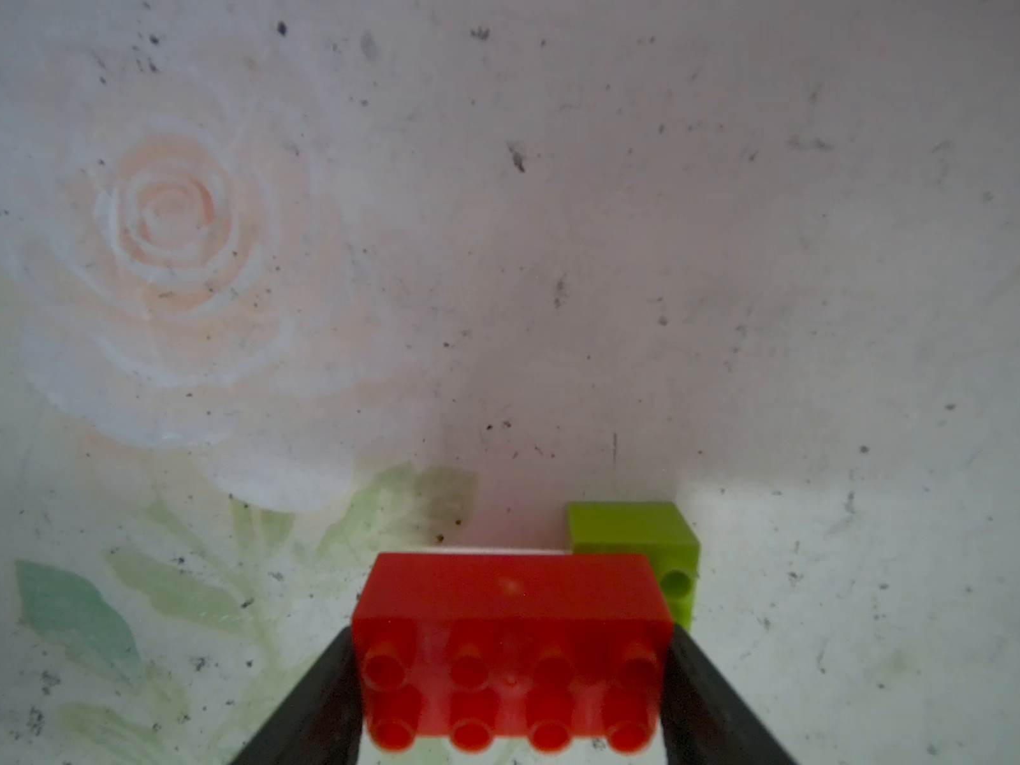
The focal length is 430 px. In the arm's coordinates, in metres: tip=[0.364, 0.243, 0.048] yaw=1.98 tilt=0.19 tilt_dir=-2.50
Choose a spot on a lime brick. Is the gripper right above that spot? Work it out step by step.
Lime brick: at (635, 528)
Where the gripper would land: (515, 644)
Gap right in the picture: about 0.030 m
Gap up in the picture: about 0.013 m
Picture right, in the arm's axes = (cos(yaw), sin(yaw)) = (cos(1.98), sin(1.98)) = (-0.398, 0.917)
Picture up, in the arm's axes = (-sin(yaw), cos(yaw)) = (-0.917, -0.398)
Move = gap right * picture right + gap up * picture up = 0.030 * (-0.398, 0.917) + 0.013 * (-0.917, -0.398) = (-0.024, 0.022) m
Target = tip + move = (0.364, 0.243) + (-0.024, 0.022) = (0.340, 0.265) m
Length of the move = sqrt((-0.024)^2 + 0.022^2) = 0.033 m
Lined up (within 0.02 m)? 0.033 >= 0.02, so no
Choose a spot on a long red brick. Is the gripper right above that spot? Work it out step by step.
Long red brick: at (507, 597)
Where the gripper would land: (515, 644)
Gap right in the picture: about -0.002 m
Gap up in the picture: about 0.015 m
Picture right, in the arm's axes = (cos(yaw), sin(yaw)) = (cos(1.98), sin(1.98)) = (-0.398, 0.917)
Picture up, in the arm's axes = (-sin(yaw), cos(yaw)) = (-0.917, -0.398)
Move = gap right * picture right + gap up * picture up = -0.002 * (-0.398, 0.917) + 0.015 * (-0.917, -0.398) = (-0.013, -0.008) m
Target = tip + move = (0.364, 0.243) + (-0.013, -0.008) = (0.351, 0.235) m
Length of the move = sqrt((-0.013)^2 + (-0.008)^2) = 0.015 m
Lined up (within 0.02 m)? 0.015 < 0.02, so yes
